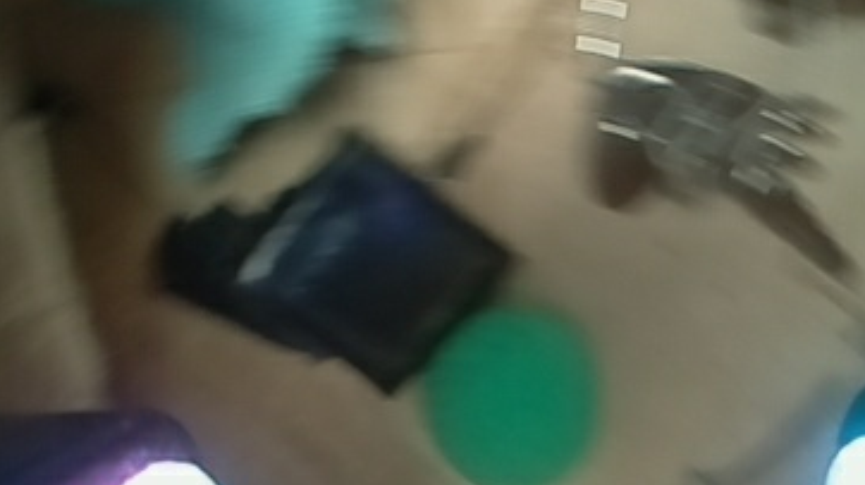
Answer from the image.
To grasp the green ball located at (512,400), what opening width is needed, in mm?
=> 41
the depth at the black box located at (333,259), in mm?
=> 167
